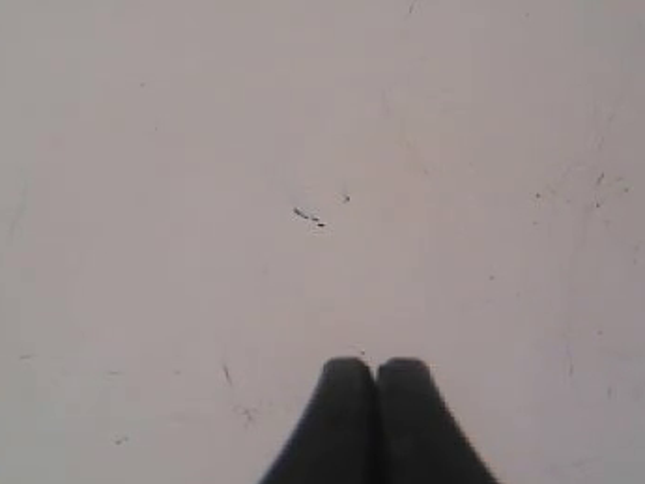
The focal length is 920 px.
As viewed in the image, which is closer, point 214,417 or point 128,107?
point 214,417

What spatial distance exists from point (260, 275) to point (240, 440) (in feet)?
0.200

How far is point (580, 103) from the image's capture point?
36.2 centimetres

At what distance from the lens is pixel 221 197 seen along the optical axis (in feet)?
1.075

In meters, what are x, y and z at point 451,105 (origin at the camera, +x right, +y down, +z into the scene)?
(0.051, -0.054, 0.362)

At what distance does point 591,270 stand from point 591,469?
0.074m

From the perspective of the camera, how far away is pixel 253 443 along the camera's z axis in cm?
25.7

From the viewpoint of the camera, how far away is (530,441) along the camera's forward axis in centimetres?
25.5

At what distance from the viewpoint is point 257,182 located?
13.10 inches

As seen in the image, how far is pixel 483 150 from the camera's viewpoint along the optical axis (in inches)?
13.48

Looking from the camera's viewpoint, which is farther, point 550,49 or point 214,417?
point 550,49

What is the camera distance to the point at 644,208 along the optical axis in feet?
1.048

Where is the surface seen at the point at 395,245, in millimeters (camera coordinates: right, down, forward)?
(25, 1, 309)

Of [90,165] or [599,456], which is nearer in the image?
[599,456]

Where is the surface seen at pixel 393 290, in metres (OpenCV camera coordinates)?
(0.023, 0.015, 0.295)

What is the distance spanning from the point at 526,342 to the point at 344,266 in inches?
2.50

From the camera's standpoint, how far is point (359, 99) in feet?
1.202

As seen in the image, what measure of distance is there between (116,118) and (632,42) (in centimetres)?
22.1

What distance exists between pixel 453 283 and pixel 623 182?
82 millimetres

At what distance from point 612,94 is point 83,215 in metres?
0.210

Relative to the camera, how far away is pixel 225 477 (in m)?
0.250
